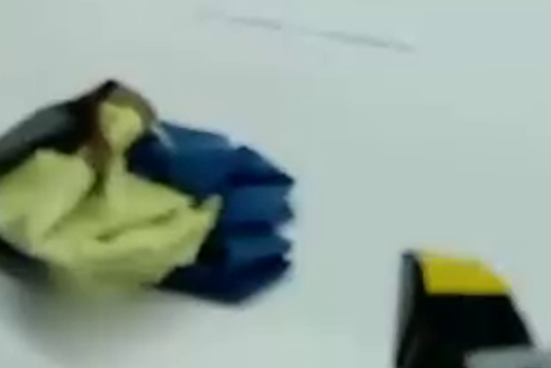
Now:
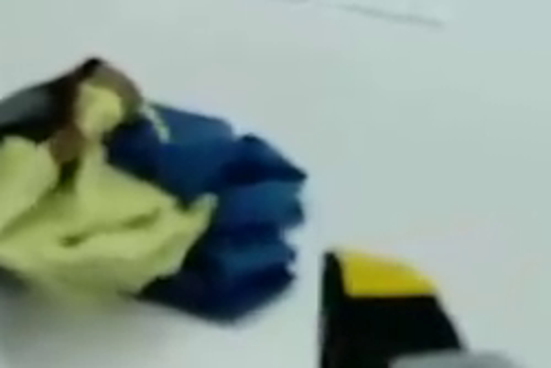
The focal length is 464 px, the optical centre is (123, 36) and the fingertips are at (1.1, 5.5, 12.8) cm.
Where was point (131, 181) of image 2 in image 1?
[151, 186]
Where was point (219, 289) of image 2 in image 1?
[225, 276]
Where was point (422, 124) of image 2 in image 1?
[393, 135]
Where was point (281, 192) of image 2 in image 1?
[272, 195]
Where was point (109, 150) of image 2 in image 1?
[128, 160]
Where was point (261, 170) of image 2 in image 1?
[256, 176]
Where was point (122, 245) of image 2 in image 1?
[148, 239]
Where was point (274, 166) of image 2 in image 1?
[266, 172]
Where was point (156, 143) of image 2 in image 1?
[167, 154]
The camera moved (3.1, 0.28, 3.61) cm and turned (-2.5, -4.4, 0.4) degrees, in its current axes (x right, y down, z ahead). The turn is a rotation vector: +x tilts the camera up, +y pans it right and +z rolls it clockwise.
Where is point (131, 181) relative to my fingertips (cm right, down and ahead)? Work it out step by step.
Same point in image 1: (151, 186)
Lens distortion: small
Corrected for the turn = (151, 186) rotated by (2.5, 4.4, -0.4) degrees = (187, 165)
Shift in x = 187 - 131 = 56 px
Pixels from centre = 187 - 123 = 64 px
Depth = (focal length × move right - pixels from centre × move ahead) / shift = (464 × 3.1 - 64 × 3.61) / 56 = (1438.4 - 231.04) / 56 = 1207.36 / 56 = 21.6 cm
Right of the camera ≈ 0.4 cm
Down from the camera ≈ 7.0 cm
From the fingertips = (right, down, depth) - fingertips = (0.4, 7.0, 21.6) - (1.1, 5.5, 12.8) = (-0.7, 1.5, 8.8) cm
Between the fingers? no
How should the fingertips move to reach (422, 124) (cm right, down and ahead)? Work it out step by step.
Same point in image 1: (393, 135)
Lens distortion: too large to triangulate
Estimated depth ≈ 28.8 cm
Right of the camera ≈ 22.1 cm
Down from the camera ≈ 6.5 cm
From the fingertips = (right, down, depth) - fingertips = (22.1, 6.5, 28.8) - (1.1, 5.5, 12.8) = (21.0, 1.0, 16.0) cm
Between the fingers? no
